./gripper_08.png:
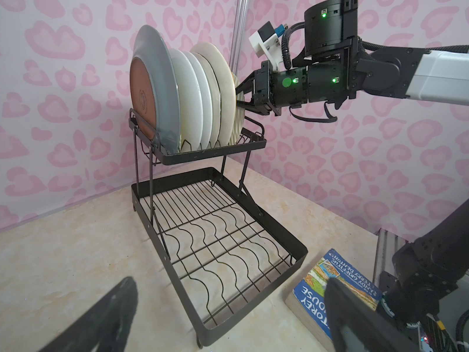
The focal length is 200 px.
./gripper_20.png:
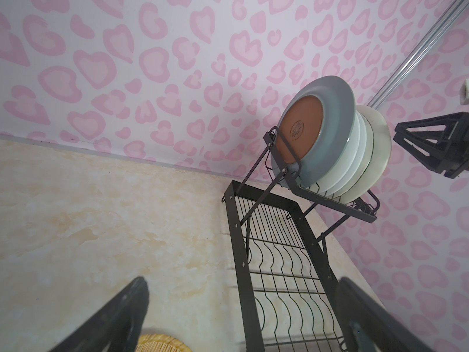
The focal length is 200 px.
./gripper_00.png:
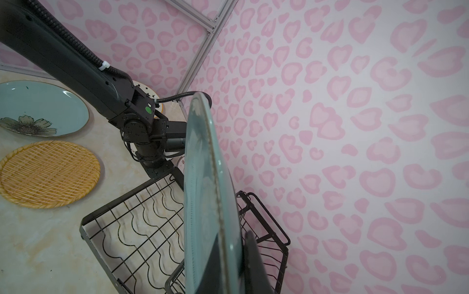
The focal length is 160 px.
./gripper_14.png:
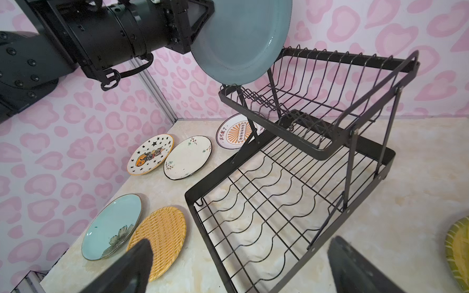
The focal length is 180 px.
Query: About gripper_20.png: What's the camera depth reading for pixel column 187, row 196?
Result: 0.563 metres, roughly.
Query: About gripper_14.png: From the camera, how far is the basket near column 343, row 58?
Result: Maybe 0.320 metres.
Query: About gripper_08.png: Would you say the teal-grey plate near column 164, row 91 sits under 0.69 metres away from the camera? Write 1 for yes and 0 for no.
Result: 1
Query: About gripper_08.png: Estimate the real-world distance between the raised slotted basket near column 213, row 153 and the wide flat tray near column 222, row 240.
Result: I'd say 0.229 metres.
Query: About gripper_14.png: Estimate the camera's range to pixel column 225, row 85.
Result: 0.377 metres or so.
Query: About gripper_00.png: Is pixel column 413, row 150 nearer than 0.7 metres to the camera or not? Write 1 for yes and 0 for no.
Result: 1
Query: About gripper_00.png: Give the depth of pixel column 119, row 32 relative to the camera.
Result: Looks like 0.613 metres.
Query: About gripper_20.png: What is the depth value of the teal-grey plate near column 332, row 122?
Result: The camera is 0.328 metres from the teal-grey plate near column 332, row 122.
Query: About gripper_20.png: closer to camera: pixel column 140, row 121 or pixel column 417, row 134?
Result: Looks like pixel column 417, row 134.
